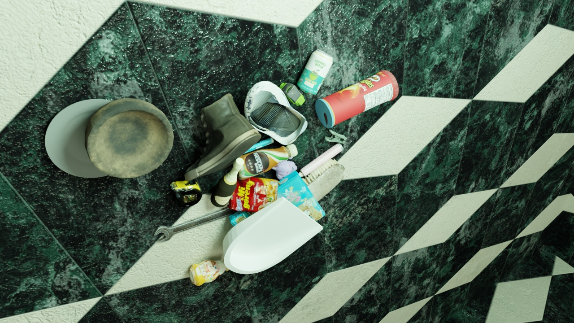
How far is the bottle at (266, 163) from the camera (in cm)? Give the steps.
Edge pixels: (238, 172), (297, 154)
True size across the view ≈ 15.9 cm
Apparent size = sqrt((297 - 238)^2 + (172 - 154)^2) = 62 px
Focal length ≈ 410 px
Depth = focal length * true size / apparent size = 410 * 15.9 / 62 = 105.1 cm
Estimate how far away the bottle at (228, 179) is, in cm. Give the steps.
Edge pixels: (241, 158), (215, 206)
True size across the view ≈ 13.3 cm
Apparent size = sqrt((241 - 215)^2 + (206 - 158)^2) = 55 px
Depth = focal length * true size / apparent size = 410 * 13.3 / 55 = 99.1 cm
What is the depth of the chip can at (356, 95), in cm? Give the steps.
Edge pixels: (317, 116), (397, 80)
True size across the view ≈ 23.2 cm
Apparent size = sqrt((397 - 317)^2 + (116 - 80)^2) = 88 px
Depth = focal length * true size / apparent size = 410 * 23.2 / 88 = 108.1 cm
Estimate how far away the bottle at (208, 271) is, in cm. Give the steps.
Edge pixels: (189, 277), (224, 265)
True size across the view ≈ 10.7 cm
Apparent size = sqrt((224 - 189)^2 + (277 - 265)^2) = 37 px
Depth = focal length * true size / apparent size = 410 * 10.7 / 37 = 118.6 cm
